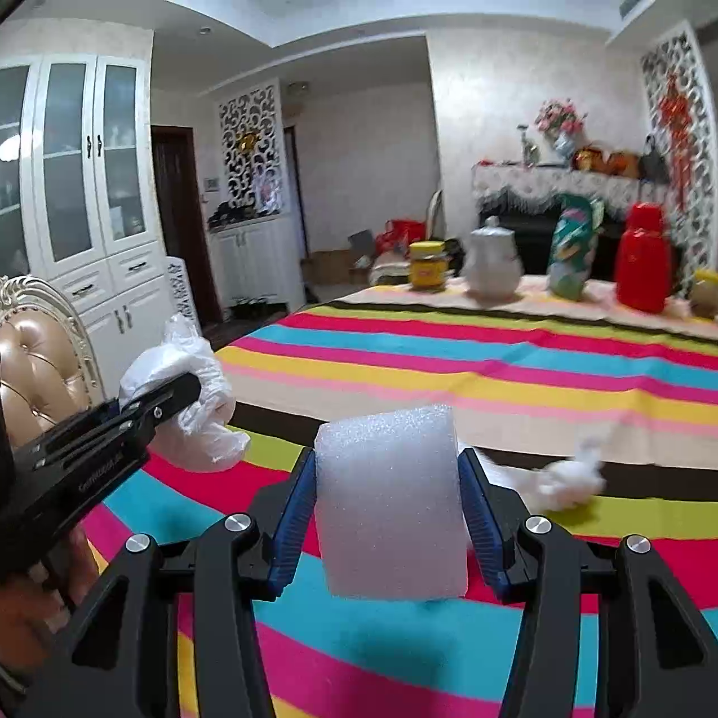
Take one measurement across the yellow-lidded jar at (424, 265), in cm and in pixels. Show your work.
True span ≈ 9.0 cm
Endpoints: (409, 266), (448, 265)
Apparent span = √((448 - 409)² + (266 - 265)²) = 39 px
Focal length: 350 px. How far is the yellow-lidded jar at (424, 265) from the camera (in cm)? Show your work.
Depth = focal length · true span / apparent span = 350 · 9.0 / 39 = 80.8 cm
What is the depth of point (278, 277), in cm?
315.0
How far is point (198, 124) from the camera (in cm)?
248.1
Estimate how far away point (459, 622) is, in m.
0.171
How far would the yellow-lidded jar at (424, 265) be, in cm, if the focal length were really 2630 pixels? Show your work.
Depth = focal length · true span / apparent span = 2630 · 9.0 / 39 = 606.9 cm
